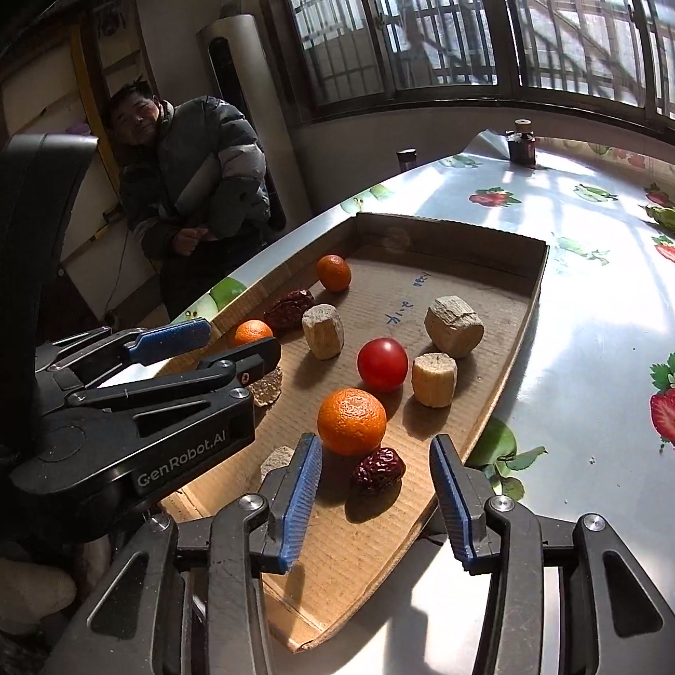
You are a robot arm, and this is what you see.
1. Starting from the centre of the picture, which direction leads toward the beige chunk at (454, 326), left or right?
right
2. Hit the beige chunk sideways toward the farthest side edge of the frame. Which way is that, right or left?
left
